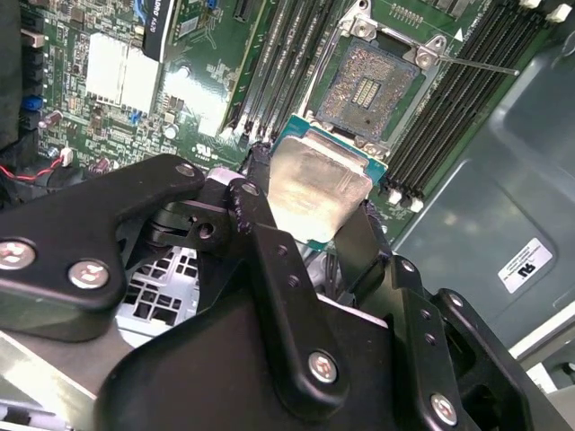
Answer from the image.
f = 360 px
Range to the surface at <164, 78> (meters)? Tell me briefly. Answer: 0.25 meters, roughly.
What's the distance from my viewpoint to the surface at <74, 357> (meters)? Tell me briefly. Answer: It's roughly 0.06 meters from the lens.
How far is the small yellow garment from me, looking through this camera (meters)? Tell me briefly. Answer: No small yellow garment in view, so I can't say.
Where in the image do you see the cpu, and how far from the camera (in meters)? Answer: <319, 193>, 0.15 meters
